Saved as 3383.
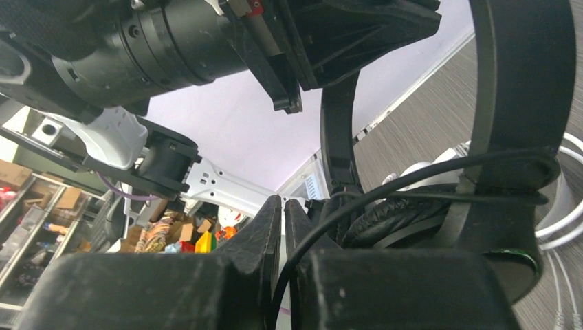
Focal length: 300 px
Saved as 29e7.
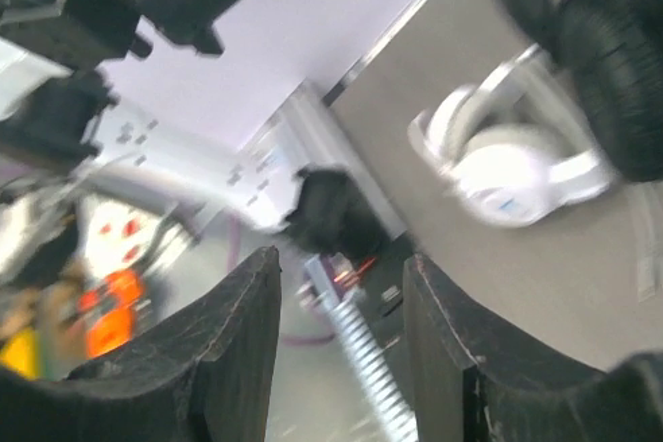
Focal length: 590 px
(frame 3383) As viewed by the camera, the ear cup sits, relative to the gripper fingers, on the right.
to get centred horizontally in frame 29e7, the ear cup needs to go left.
